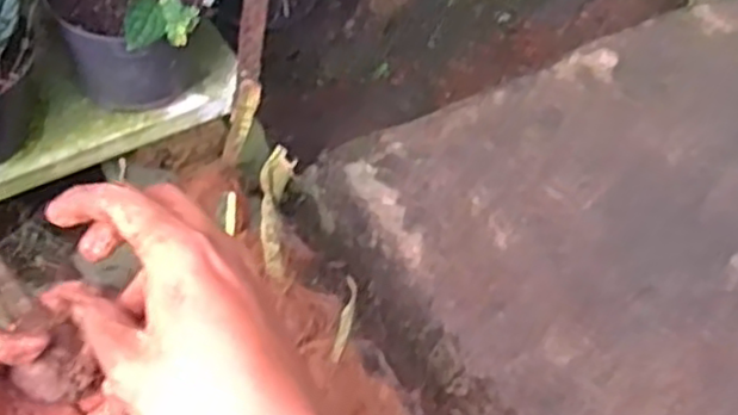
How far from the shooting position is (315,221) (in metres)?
1.242

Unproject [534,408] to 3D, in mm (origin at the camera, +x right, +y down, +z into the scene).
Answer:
(198, 251, 1058)

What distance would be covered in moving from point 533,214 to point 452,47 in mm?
441

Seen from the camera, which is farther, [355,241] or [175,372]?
[355,241]

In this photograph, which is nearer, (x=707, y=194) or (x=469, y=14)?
(x=707, y=194)

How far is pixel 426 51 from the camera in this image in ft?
4.873

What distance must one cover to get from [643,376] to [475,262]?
0.246 metres

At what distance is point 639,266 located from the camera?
46.95 inches

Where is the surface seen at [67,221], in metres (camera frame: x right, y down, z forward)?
(-0.138, 0.006, 0.360)

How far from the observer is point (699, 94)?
1.379m

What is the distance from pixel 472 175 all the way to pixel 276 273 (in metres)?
0.389

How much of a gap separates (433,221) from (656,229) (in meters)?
0.305

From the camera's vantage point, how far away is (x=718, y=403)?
3.589 feet

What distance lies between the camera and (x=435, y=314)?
3.606 ft

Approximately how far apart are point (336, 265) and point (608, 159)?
411 mm

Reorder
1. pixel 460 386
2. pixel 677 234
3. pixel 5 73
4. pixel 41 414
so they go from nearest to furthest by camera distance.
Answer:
1. pixel 41 414
2. pixel 5 73
3. pixel 460 386
4. pixel 677 234

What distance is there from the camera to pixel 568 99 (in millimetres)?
1323

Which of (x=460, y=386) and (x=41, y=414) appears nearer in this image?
(x=41, y=414)

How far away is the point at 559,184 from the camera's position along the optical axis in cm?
123.8

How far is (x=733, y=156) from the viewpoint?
4.366 ft

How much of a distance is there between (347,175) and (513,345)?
316mm

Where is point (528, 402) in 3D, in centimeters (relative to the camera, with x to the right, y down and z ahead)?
(19.1, 24.4, 106.0)

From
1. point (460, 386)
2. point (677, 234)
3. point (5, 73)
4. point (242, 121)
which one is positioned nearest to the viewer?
point (5, 73)
